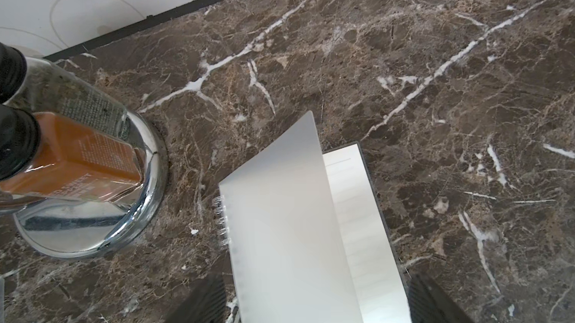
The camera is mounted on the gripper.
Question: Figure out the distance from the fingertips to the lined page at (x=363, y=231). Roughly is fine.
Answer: 159 mm.

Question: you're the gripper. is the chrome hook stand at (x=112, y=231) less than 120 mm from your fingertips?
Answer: No.

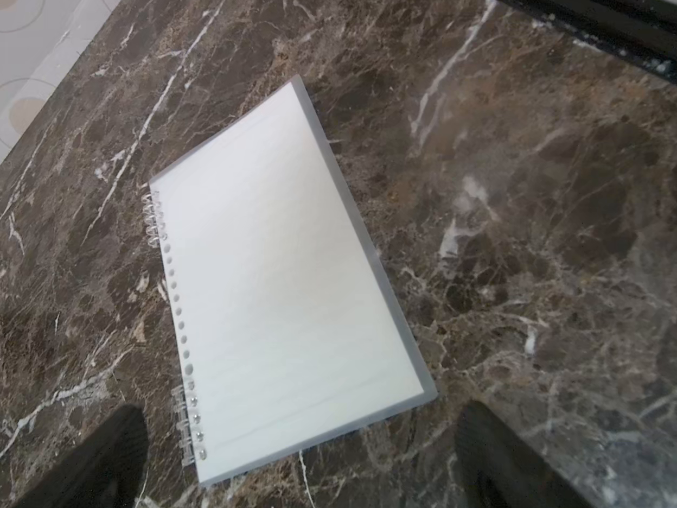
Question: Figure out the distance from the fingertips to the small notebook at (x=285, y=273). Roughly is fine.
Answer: 142 mm.

